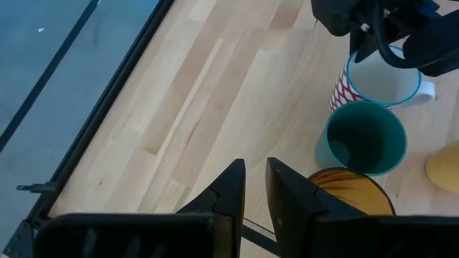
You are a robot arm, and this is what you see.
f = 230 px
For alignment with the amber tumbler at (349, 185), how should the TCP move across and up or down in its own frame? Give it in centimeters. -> Right: 11.2 cm / down: 8.0 cm.
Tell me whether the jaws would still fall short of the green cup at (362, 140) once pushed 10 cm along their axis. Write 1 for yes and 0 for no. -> 1
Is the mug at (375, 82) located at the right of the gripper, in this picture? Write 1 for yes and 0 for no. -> 1
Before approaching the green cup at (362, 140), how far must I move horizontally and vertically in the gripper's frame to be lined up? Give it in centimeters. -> Right: 17.7 cm / down: 7.0 cm.
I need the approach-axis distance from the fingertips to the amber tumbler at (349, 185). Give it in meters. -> 0.110 m.
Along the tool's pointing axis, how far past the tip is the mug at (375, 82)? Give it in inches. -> 8.5 in.
